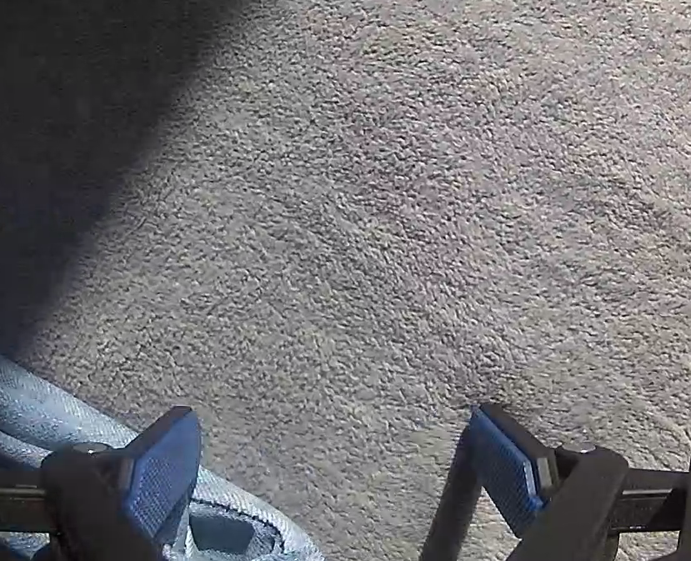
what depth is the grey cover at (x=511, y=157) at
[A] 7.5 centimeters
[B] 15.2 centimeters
B
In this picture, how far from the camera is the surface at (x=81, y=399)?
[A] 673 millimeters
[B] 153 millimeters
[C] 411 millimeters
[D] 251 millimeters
B
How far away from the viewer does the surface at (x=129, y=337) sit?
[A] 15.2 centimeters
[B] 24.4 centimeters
A
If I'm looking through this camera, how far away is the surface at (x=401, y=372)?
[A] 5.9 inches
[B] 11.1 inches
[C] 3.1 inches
A
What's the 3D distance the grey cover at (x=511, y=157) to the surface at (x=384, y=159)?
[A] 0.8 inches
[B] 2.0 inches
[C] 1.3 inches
C
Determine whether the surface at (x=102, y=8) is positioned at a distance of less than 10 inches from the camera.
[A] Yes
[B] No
A
